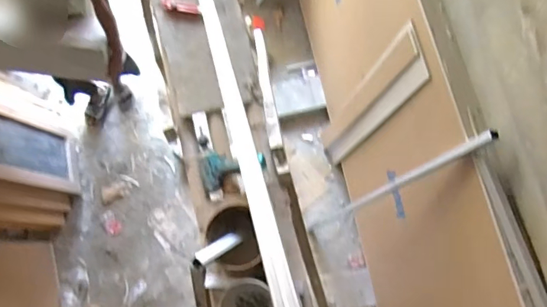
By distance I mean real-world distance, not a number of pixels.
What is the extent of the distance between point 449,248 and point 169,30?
4.248 ft

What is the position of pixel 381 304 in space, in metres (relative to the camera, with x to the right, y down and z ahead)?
(0.574, 0.804, 2.468)

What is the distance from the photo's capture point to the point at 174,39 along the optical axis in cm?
152.8

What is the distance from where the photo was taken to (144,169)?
2865 mm

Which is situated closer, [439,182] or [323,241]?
[439,182]

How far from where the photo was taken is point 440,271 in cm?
185.3

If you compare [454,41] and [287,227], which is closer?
[287,227]

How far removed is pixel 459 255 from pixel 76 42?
177.1cm

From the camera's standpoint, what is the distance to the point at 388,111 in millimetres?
2016

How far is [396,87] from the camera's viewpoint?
1869 mm

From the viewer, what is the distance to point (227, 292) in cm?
124.1

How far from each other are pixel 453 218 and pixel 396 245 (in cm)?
52.2

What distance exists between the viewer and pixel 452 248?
68.59 inches

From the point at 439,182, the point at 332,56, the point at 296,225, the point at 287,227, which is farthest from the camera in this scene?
the point at 332,56

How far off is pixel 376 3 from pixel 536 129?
1.040 m

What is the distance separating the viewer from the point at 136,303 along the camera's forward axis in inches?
102.49

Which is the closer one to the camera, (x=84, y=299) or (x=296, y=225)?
(x=296, y=225)

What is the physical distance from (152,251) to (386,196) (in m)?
1.427

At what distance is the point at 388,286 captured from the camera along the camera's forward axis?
7.698 ft

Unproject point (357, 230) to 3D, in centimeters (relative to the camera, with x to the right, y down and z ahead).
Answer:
(46.7, 43.1, 259.0)

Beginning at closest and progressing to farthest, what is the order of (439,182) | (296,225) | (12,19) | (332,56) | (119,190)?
(296,225) < (439,182) < (12,19) < (332,56) < (119,190)

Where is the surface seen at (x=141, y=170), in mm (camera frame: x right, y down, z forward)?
(-816, 108, 2867)

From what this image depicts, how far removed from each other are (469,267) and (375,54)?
1.044 metres
